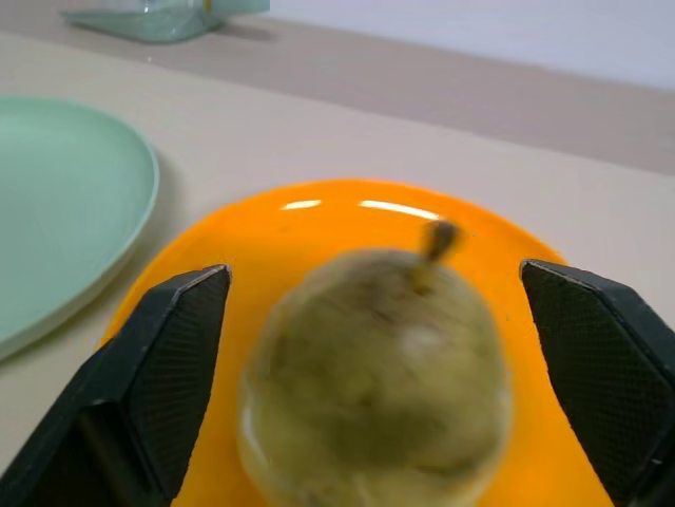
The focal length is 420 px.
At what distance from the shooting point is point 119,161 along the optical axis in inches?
9.08

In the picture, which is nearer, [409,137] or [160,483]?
[160,483]

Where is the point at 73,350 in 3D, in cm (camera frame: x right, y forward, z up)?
(-9.8, 15.6, -3.7)

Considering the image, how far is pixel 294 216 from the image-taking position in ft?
0.706

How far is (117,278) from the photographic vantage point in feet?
0.597

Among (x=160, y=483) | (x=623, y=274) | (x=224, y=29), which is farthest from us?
(x=224, y=29)

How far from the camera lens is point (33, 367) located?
0.150 metres

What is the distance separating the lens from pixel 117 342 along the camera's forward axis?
64 mm

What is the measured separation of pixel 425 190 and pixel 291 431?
0.513 feet

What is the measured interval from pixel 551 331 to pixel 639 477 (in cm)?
3.1

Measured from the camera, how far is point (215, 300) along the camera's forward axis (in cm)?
9.3

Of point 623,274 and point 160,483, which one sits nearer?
point 160,483

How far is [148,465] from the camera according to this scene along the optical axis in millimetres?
62

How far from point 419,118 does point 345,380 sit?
0.966 feet

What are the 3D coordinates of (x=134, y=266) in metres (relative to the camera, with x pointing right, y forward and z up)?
(-0.090, 0.189, -0.006)

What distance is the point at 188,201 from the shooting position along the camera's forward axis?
0.760 ft

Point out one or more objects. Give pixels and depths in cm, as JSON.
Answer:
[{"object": "pale yellow pear", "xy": [373, 370], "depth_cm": 8.8}]

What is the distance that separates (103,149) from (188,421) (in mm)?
213
